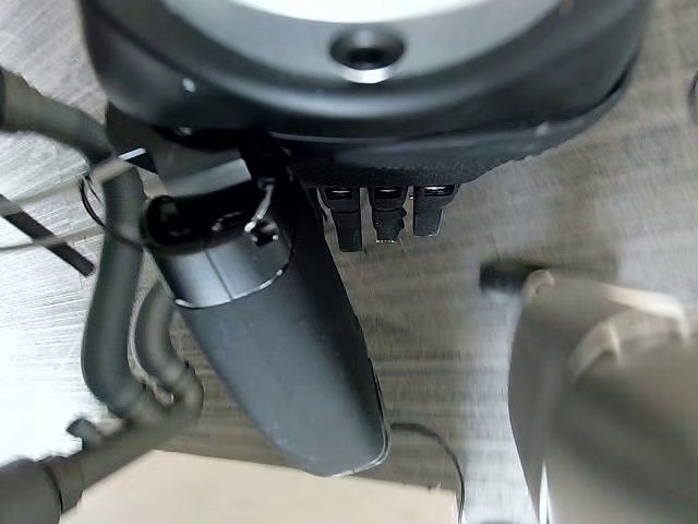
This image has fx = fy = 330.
Query: Find the distance between the surface at <277, 406> and the camera.
(a) 13.8 inches
(b) 6.8 inches
(c) 3.4 inches
Result: c
Query: How much farther from the viewer is the surface at <334, 436> than the surface at <469, 147>?
(a) 1.2 inches
(b) 0.3 inches
(c) 0.6 inches
Result: a
Query: If I drew a straight line from the surface at <469, 147> to the surface at <447, 449>, how long would it be?
(a) 20.2 inches
(b) 28.4 inches
Result: b
Query: Estimate depth: the surface at <519, 215>.
(a) 96.5 inches
(b) 46.4 inches
(c) 22.3 inches
(d) 201.0 inches
Result: c
Query: Let me know the depth of the surface at <491, 386>.
(a) 36.0 inches
(b) 24.2 inches
Result: b
Query: If I drew a straight line from the surface at <519, 215> to the surface at <491, 386>, how long would it be?
(a) 6.7 inches
(b) 12.4 inches
(c) 3.6 inches
(d) 1.9 inches
Result: b
Query: Please estimate how far the surface at <334, 436> lies from the surface at <254, 381>.
(a) 0.7 inches
(b) 1.3 inches
(c) 0.4 inches
Result: b
